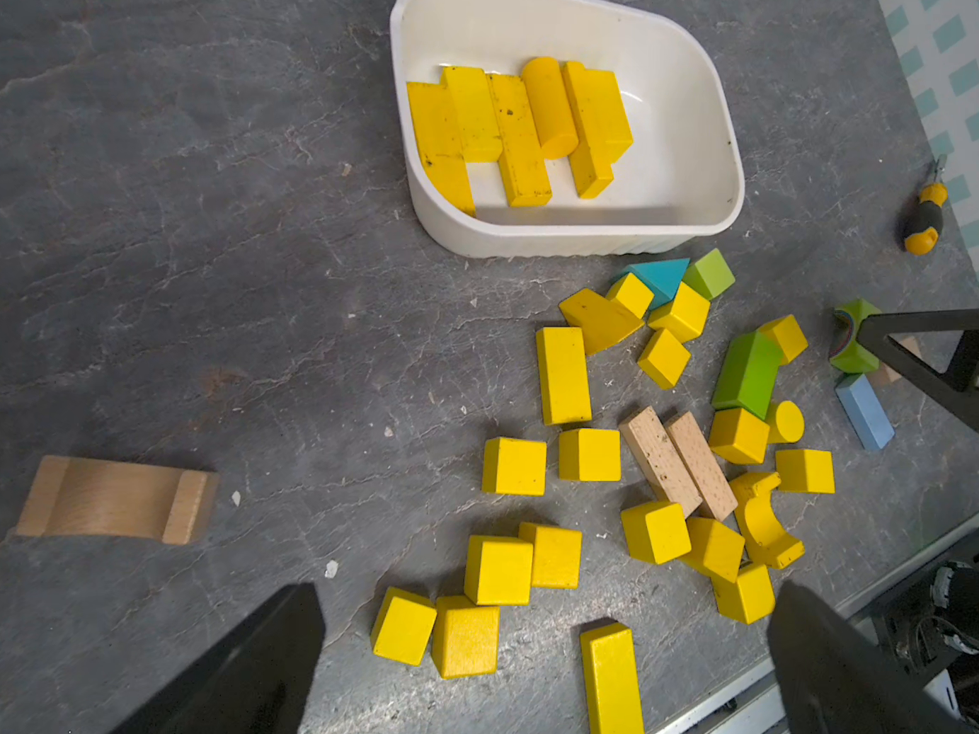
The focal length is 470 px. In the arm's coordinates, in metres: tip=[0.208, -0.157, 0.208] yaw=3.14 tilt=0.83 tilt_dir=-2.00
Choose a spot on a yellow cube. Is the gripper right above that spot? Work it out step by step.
Yellow cube: at (404, 621)
Going straight down, the gripper lands at: (398, 532)
Error right in the picture ≈ 0.002 m
Error up in the picture ≈ -0.038 m
Picture right, in the arm's axes = (cos(yaw), sin(yaw)) = (cos(3.14), sin(3.14)) = (-1.000, 0.002)
Picture up, in the arm's axes = (-sin(yaw), cos(yaw)) = (-0.002, -1.000)
Move = error right × picture right + error up × picture up = 0.002 × (-1.000, 0.002) + (-0.038) × (-0.002, -1.000) = (-0.002, 0.038) m
Target = tip + move = (0.208, -0.157) + (-0.002, 0.038) = (0.206, -0.119) m
Distance to move = √((-0.002)² + 0.038²) = 0.038 m
Lined up (within 0.02 m)? 0.038 ≥ 0.02, so no
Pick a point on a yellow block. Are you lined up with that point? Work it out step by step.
Yellow block: at (607, 645)
Going straight down, the gripper lands at: (398, 532)
Error right in the picture ≈ 0.126 m
Error up in the picture ≈ -0.065 m
Picture right, in the arm's axes = (cos(yaw), sin(yaw)) = (cos(3.14), sin(3.14)) = (-1.000, 0.002)
Picture up, in the arm's axes = (-sin(yaw), cos(yaw)) = (-0.002, -1.000)
Move = error right × picture right + error up × picture up = 0.126 × (-1.000, 0.002) + (-0.065) × (-0.002, -1.000) = (-0.126, 0.065) m
Target = tip + move = (0.208, -0.157) + (-0.126, 0.065) = (0.082, -0.092) m
Distance to move = √((-0.126)² + 0.065²) = 0.142 m
Lined up (within 0.02 m)? 0.142 ≥ 0.02, so no
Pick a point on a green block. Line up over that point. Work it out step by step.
Green block: at (754, 359)
Going straight down, the gripper lands at: (398, 532)
Error right in the picture ≈ 0.254 m
Error up in the picture ≈ 0.110 m
Picture right, in the arm's axes = (cos(yaw), sin(yaw)) = (cos(3.14), sin(3.14)) = (-1.000, 0.002)
Picture up, in the arm's axes = (-sin(yaw), cos(yaw)) = (-0.002, -1.000)
Move = error right × picture right + error up × picture up = 0.254 × (-1.000, 0.002) + 0.110 × (-0.002, -1.000) = (-0.254, -0.109) m
Target = tip + move = (0.208, -0.157) + (-0.254, -0.109) = (-0.046, -0.266) m
Distance to move = √((-0.254)² + (-0.109)²) = 0.276 m
Lined up before moving (within 0.02 m)? 0.276 ≥ 0.02, so no
